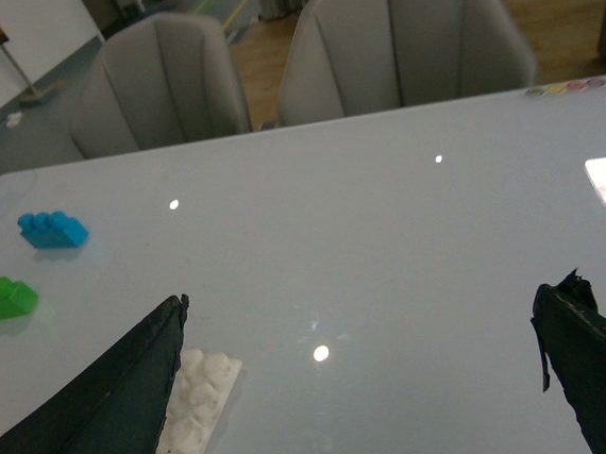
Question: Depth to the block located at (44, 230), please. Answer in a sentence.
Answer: The camera depth at the block located at (44, 230) is 66.5 centimeters.

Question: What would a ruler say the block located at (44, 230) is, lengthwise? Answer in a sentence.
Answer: Taking its longest dimension, the block located at (44, 230) measures about 10.2 centimeters.

